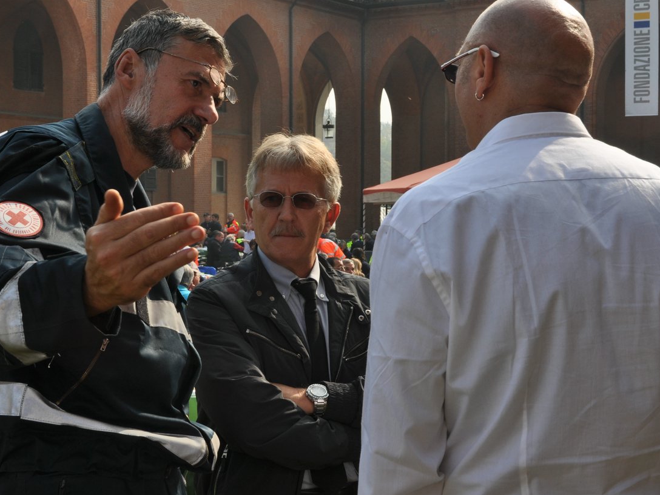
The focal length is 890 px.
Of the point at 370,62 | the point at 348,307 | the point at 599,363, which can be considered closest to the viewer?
the point at 599,363

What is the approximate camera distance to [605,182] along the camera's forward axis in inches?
65.5

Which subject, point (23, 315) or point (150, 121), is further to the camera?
point (150, 121)

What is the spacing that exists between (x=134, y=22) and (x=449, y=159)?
31.7 meters

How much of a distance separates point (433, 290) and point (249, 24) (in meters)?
29.0

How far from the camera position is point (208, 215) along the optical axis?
91.2 feet

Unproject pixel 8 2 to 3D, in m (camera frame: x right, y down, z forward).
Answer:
(-9.42, -7.19, 26.30)

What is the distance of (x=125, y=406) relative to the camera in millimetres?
1991

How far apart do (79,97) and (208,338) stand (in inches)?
904

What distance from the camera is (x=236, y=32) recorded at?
31.0 metres

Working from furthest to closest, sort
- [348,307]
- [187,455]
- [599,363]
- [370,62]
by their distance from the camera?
[370,62]
[348,307]
[187,455]
[599,363]

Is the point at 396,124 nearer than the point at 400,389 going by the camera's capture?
No

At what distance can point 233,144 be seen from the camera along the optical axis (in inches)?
1319

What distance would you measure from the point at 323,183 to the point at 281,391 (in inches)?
27.7

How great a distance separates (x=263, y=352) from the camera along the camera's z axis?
8.86ft

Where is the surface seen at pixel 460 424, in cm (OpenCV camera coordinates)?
(25, 33, 167)

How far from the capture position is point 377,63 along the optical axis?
106 ft

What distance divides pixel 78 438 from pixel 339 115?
3138 centimetres

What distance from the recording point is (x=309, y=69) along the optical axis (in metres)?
36.8

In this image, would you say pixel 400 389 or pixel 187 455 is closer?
pixel 400 389

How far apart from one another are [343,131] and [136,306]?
30995 mm

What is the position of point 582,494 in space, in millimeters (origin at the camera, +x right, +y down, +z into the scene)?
(454, 444, 1601)

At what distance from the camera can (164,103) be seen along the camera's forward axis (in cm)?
227
